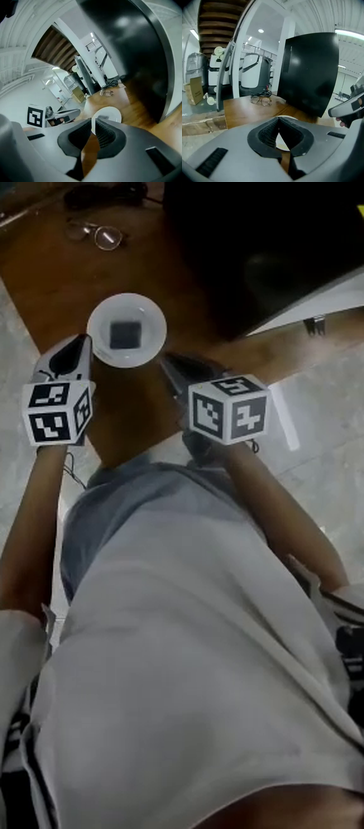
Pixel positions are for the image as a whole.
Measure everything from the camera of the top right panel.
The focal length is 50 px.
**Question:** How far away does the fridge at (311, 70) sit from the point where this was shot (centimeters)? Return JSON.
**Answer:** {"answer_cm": 23.7}

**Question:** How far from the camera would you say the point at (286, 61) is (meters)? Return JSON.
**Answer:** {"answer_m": 0.355}

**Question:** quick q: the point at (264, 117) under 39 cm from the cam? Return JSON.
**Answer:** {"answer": true}

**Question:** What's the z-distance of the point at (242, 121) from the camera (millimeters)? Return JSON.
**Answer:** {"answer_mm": 208}

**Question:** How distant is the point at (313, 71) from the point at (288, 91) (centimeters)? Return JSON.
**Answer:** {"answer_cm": 20.8}

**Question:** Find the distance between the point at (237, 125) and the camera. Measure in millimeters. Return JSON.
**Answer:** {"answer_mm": 186}

